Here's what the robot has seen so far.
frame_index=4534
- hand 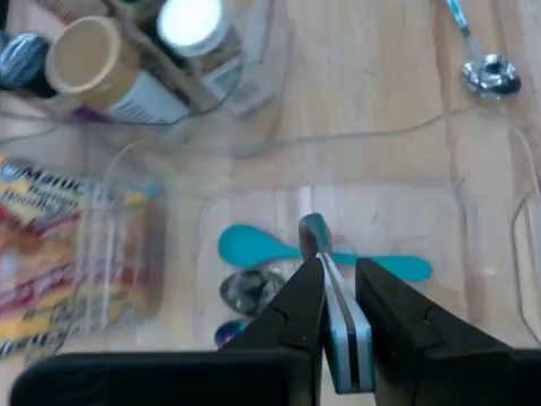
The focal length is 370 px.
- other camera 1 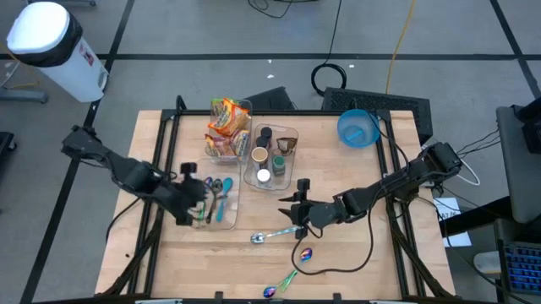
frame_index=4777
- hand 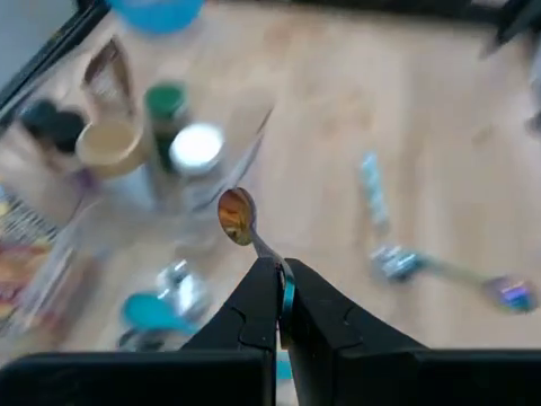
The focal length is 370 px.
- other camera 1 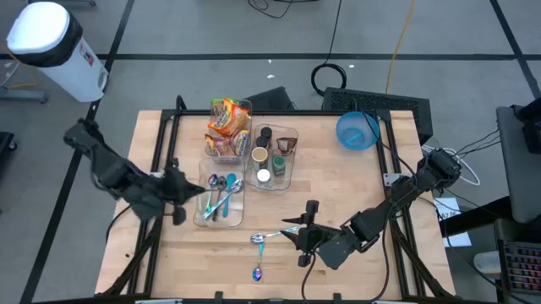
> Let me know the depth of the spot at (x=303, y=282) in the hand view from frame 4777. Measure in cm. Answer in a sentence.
The depth of the spot at (x=303, y=282) in the hand view from frame 4777 is 8.8 centimeters.
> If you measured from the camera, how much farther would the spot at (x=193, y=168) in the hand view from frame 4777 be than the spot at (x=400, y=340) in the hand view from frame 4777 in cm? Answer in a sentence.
The front-to-back separation from the spot at (x=400, y=340) in the hand view from frame 4777 back to the spot at (x=193, y=168) in the hand view from frame 4777 is 25.6 centimeters.
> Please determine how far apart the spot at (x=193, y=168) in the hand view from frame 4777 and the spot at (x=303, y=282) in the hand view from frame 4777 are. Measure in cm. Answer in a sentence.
The 3D distance between the spot at (x=193, y=168) in the hand view from frame 4777 and the spot at (x=303, y=282) in the hand view from frame 4777 comes to 24.8 centimeters.
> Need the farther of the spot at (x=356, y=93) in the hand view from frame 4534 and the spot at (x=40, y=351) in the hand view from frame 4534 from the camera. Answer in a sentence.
Of the spot at (x=356, y=93) in the hand view from frame 4534 and the spot at (x=40, y=351) in the hand view from frame 4534, the one farther from the camera is the spot at (x=356, y=93) in the hand view from frame 4534.
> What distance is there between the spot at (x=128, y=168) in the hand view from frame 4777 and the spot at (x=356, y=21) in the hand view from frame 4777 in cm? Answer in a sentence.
The distance separating the spot at (x=128, y=168) in the hand view from frame 4777 and the spot at (x=356, y=21) in the hand view from frame 4777 is roughly 51.7 centimeters.
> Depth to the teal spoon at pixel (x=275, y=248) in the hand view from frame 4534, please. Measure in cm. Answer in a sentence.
The teal spoon at pixel (x=275, y=248) in the hand view from frame 4534 is at a depth of 30.3 centimeters.
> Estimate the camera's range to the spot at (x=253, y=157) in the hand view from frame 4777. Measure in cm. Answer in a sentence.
Measured from the camera, the spot at (x=253, y=157) in the hand view from frame 4777 is 46.6 centimeters away.
